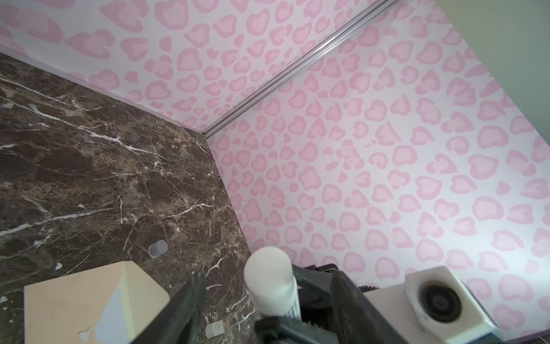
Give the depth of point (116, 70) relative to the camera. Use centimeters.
The camera is 46.7 cm from point (116, 70).
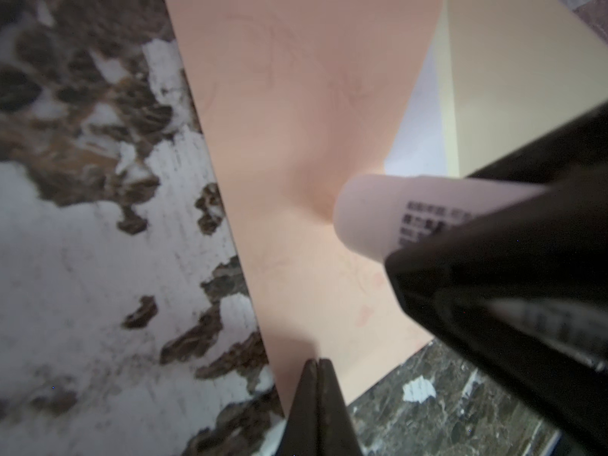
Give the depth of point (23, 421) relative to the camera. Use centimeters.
The camera is 6.4 cm from point (23, 421).
